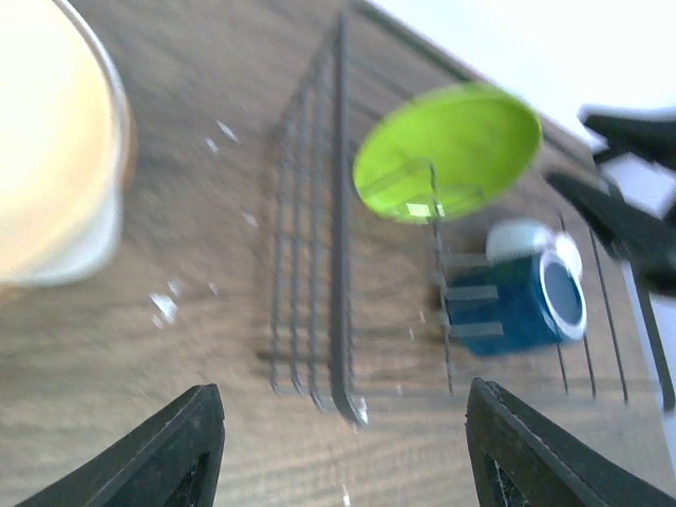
<question>Which way do we move the bowl at column 442, row 155 to line it up with the gripper, right or left in the photo?</question>
<answer>left</answer>
<question>Along the horizontal axis, is the rack at column 364, row 342 left of the end effector? Reply YES or NO.</question>
<answer>NO</answer>
<question>With respect to the image's vertical axis, is the bowl at column 442, row 155 displaced down or up from the rack at column 364, row 342?</question>
<answer>up</answer>
<question>Is a 10 cm forward movement of the gripper going to overshoot the bowl at column 442, row 155 with the fingertips? Reply YES or NO.</question>
<answer>NO</answer>
